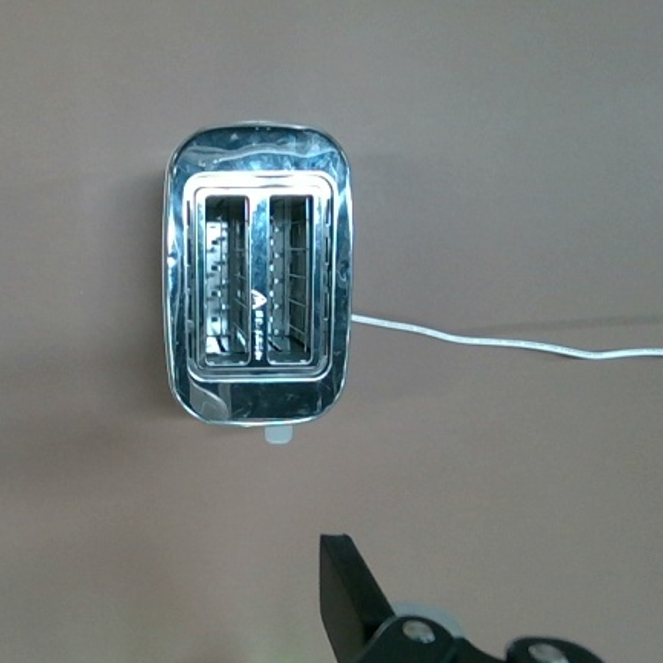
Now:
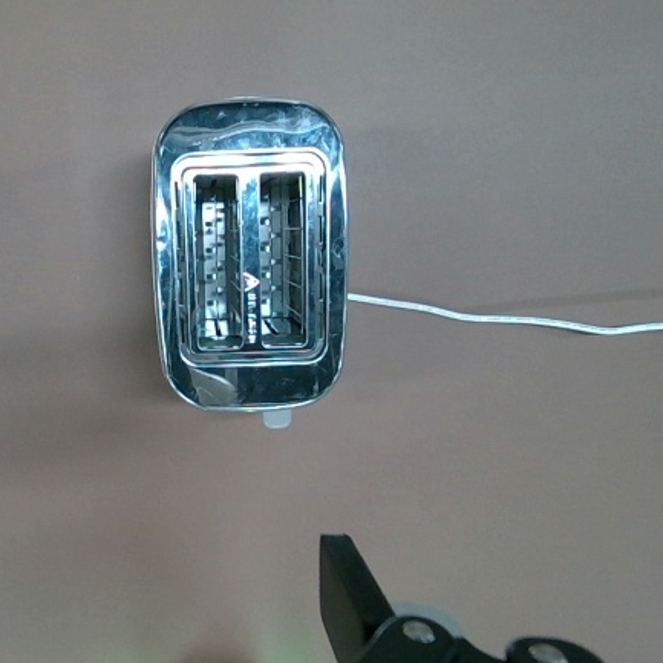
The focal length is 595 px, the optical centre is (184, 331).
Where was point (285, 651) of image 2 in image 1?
out of view
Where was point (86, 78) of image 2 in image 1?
[96, 97]
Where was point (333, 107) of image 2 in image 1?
[336, 133]
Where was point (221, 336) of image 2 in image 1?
[225, 352]
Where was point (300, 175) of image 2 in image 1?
[308, 198]
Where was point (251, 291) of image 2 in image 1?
[259, 309]
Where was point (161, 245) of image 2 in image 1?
[172, 262]
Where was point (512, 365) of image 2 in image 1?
[502, 386]
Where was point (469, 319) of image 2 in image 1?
[461, 341]
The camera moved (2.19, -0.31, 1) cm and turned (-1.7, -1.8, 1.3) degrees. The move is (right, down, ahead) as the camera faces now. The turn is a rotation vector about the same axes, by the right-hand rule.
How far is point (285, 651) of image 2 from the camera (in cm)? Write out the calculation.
Match in image 1: out of view, so can't triangulate
Depth by eye ≈ 72.7 cm
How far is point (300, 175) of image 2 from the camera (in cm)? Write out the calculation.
Match in image 1: (308, 198)
Lens distortion: small
Corrected for the turn = (308, 198) rotated by (1.7, 1.8, -1.3) degrees = (325, 175)
Parallax in x = 325 - 300 = 25 px
Pixels from centre = 325 - 184 = 141 px
Depth = (focal length * move right - pixels from centre * move ahead) / parallax = (595 * 2.19 - 141 * 1) / 25 = (1303.05 - 141) / 25 = 1162.05 / 25 = 46.5 cm
